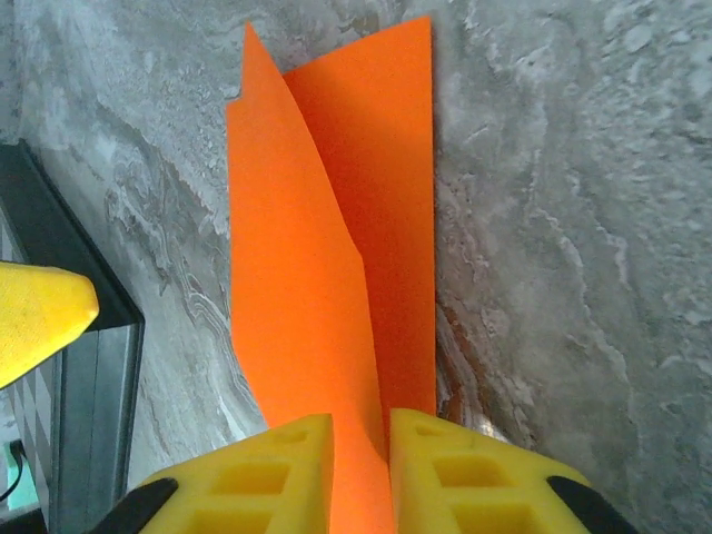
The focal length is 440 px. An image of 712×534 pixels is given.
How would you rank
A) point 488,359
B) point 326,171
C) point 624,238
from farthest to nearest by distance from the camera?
1. point 326,171
2. point 488,359
3. point 624,238

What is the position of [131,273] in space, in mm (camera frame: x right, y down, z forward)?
(-133, 3, 255)

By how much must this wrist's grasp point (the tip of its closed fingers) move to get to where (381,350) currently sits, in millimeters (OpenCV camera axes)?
(5, -13, 21)

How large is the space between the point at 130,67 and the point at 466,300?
0.228m

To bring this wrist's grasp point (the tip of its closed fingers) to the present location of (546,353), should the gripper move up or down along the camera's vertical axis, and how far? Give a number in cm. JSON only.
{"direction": "up", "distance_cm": 1.8}

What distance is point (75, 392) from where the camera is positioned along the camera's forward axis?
242 mm

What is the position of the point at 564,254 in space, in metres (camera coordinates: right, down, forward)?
(0.040, -0.003, 0.084)

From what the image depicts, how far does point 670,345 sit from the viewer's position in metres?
0.073

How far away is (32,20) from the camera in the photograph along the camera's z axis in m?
0.379

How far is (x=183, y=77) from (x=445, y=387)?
0.172 meters

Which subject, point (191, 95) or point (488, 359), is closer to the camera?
point (488, 359)

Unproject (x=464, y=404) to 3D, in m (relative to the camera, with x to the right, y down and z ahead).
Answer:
(0.025, 0.032, 0.102)

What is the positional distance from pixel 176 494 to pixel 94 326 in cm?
21.3

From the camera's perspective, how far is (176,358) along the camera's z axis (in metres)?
0.219

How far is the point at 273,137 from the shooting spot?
0.457 feet

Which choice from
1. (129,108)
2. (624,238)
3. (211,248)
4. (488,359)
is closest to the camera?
(624,238)

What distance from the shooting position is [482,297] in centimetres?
9.7

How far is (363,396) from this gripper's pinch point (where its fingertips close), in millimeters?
24

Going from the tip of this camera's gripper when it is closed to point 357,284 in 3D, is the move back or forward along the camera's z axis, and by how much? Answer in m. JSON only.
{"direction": "forward", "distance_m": 0.024}

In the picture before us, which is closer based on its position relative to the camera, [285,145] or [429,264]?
[429,264]

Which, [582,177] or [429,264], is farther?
[429,264]

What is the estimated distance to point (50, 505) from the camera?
0.913 ft

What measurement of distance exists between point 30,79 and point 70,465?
0.360 metres

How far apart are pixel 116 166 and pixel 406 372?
23.3 cm

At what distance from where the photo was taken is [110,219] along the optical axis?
0.273 meters

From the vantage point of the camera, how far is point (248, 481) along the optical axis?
7.2cm

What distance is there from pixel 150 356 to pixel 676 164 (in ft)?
0.826
